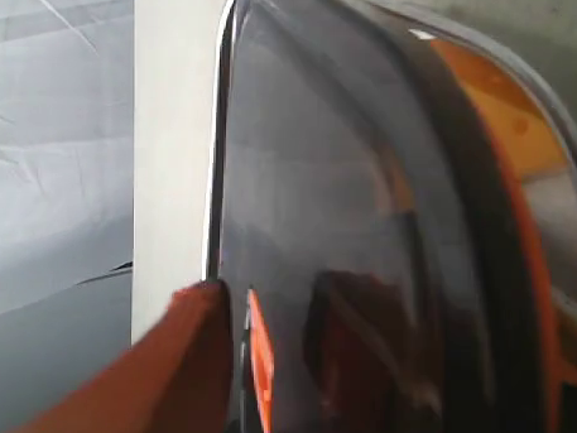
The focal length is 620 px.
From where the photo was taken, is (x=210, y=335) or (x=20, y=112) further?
(x=20, y=112)

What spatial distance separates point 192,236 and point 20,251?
0.32 meters

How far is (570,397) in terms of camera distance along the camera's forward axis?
77 millimetres

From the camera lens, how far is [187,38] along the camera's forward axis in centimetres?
39.3

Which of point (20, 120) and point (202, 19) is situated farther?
point (20, 120)

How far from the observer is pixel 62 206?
65.9 cm

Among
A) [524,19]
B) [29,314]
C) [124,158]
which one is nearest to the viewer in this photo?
[524,19]

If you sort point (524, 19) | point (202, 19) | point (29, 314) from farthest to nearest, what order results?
1. point (29, 314)
2. point (202, 19)
3. point (524, 19)

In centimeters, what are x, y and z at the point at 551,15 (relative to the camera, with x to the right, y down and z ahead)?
(6.8, -5.2, 15.5)

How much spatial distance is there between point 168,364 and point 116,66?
0.56 m

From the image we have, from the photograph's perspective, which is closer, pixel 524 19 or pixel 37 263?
pixel 524 19

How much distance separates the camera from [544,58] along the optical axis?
0.16 metres

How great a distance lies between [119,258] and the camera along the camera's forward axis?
30.28 inches

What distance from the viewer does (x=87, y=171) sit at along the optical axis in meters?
0.64

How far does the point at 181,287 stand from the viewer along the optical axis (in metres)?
0.49

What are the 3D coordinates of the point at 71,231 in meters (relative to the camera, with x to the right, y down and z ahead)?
(-0.231, 0.015, 0.688)

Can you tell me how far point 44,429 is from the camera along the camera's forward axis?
0.243ft

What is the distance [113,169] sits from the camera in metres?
0.65

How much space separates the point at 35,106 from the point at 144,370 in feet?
1.83

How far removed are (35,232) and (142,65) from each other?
0.27 metres

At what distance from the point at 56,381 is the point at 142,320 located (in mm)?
547

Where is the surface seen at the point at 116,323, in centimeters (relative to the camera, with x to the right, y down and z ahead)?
(-28.6, 17.7, 108.9)
